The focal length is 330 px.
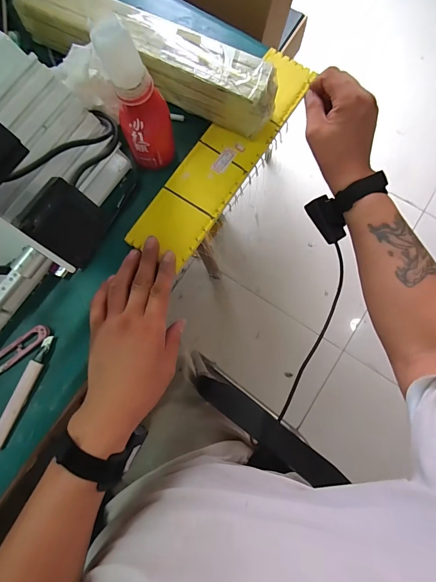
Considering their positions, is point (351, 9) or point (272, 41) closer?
point (272, 41)

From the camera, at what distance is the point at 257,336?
1150 millimetres

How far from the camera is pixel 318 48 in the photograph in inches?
59.41

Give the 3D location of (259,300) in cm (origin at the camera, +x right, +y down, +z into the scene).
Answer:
(14.2, 3.2, 115.6)

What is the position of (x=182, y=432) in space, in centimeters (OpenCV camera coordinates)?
(-5.7, 22.3, 53.0)

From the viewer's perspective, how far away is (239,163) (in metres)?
0.435

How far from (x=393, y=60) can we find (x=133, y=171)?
156.1 centimetres

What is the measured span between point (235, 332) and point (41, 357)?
2.700 ft

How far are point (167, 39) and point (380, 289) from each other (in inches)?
16.12

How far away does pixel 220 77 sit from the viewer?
0.386 meters

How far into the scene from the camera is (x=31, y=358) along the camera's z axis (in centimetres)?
38.8

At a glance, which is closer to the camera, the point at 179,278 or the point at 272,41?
the point at 272,41

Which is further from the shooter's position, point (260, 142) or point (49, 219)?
point (260, 142)

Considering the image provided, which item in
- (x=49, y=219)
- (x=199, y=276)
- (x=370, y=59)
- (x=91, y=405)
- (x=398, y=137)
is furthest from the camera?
(x=370, y=59)

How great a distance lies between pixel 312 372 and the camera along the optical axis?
1.154m

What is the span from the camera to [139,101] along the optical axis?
1.110 feet

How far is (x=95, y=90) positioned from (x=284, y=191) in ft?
2.952

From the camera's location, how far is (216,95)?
15.67 inches

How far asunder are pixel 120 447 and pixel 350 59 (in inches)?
69.08

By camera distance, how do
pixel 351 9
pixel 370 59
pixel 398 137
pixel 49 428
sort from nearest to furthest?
pixel 49 428, pixel 398 137, pixel 370 59, pixel 351 9

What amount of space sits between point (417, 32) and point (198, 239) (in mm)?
1847

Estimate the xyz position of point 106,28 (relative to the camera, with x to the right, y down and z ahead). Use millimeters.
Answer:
(-94, -221, 273)

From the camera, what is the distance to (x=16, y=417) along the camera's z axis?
0.381m
